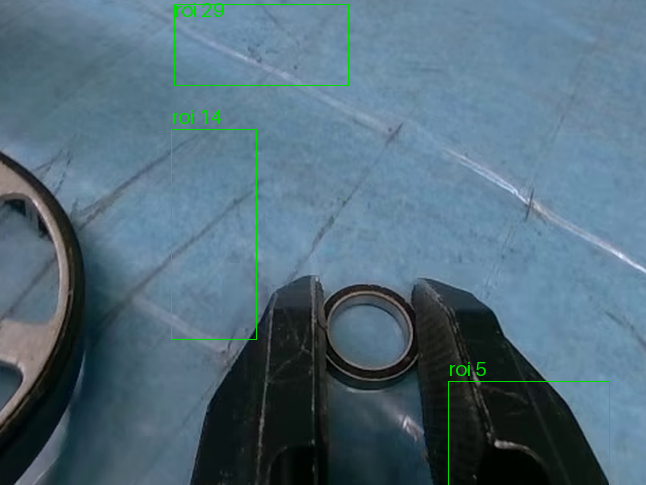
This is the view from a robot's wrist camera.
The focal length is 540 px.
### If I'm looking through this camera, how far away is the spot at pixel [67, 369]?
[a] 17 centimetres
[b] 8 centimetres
b

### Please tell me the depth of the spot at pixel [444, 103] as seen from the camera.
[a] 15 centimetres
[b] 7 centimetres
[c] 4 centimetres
a

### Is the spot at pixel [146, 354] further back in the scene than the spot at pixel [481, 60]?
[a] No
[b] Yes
a

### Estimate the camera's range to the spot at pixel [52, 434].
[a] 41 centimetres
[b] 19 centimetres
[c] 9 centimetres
c

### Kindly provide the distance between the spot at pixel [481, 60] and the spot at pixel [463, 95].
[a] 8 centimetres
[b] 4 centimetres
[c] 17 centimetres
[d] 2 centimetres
d

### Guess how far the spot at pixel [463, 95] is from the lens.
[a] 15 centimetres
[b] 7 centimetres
a

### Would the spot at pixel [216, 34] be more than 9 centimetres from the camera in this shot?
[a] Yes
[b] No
a

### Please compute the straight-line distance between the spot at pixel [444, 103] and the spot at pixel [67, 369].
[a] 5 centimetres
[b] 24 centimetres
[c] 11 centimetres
c

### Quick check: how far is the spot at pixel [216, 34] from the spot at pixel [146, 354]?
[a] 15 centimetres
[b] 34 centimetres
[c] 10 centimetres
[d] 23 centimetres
c

